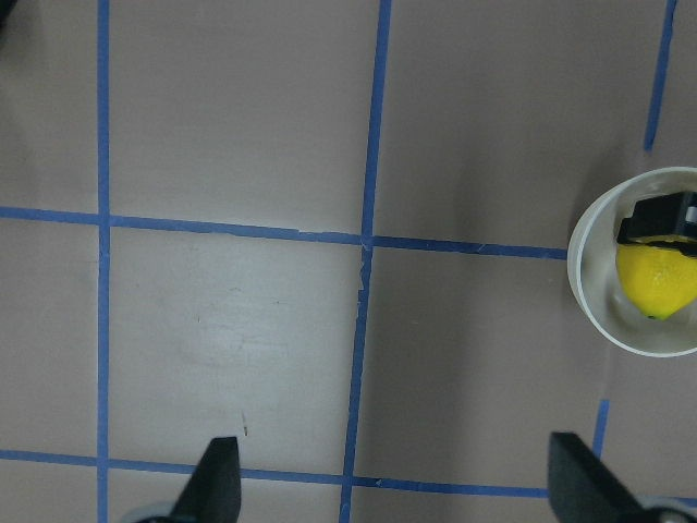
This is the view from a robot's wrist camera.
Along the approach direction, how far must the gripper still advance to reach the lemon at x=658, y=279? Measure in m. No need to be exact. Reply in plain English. Depth-wise, along the approach, the lemon at x=658, y=279 lies in front of the fingers by 0.24 metres.
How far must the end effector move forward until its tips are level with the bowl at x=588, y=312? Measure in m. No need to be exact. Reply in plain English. Only counting the approach direction, the bowl at x=588, y=312 is forward of the fingertip plane by 0.23 metres.
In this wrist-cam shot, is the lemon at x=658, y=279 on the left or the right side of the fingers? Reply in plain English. With respect to the fingers, the lemon at x=658, y=279 is located on the right.
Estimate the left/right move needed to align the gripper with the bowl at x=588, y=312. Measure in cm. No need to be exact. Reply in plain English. The side offset from the fingertips to the bowl at x=588, y=312 works out to 17 centimetres to the right.
